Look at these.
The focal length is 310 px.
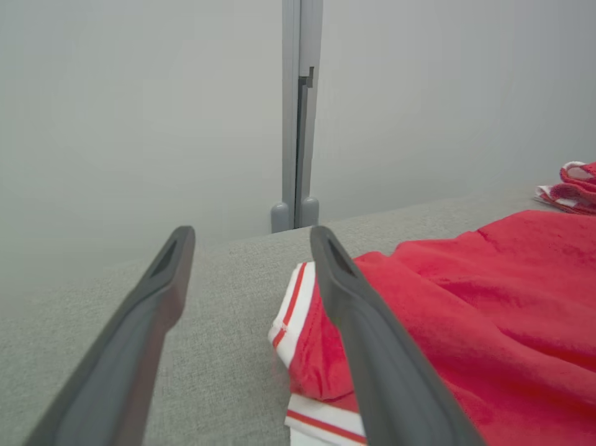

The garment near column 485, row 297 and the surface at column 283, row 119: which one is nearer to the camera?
the garment near column 485, row 297

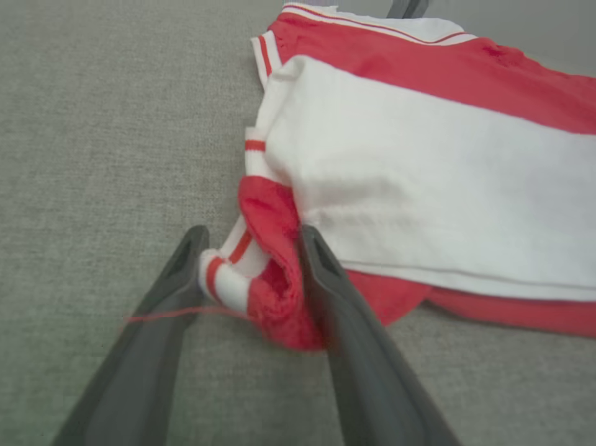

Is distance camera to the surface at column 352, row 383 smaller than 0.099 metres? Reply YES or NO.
YES

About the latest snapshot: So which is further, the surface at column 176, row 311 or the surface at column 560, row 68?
The surface at column 560, row 68 lies farther out.

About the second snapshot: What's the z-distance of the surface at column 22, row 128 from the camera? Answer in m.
It's about 0.114 metres away.

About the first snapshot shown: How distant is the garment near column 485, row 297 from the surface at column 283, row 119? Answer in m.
The distance is about 0.440 metres.

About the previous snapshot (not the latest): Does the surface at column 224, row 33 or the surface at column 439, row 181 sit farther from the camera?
The surface at column 439, row 181 is further away.

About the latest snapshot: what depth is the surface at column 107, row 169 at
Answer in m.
It's about 0.112 metres away.

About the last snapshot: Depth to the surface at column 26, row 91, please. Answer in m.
Approximately 0.125 metres.

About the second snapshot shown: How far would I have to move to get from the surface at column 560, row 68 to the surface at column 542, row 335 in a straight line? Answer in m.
Approximately 0.259 metres.

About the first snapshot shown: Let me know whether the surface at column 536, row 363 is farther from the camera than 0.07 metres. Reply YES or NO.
YES

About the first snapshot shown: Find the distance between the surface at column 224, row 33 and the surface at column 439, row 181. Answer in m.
Around 0.603 metres.

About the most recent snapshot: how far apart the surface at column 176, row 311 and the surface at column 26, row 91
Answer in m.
I'd say 0.140 metres.

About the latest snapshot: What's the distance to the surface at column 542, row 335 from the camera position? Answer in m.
0.117 metres.

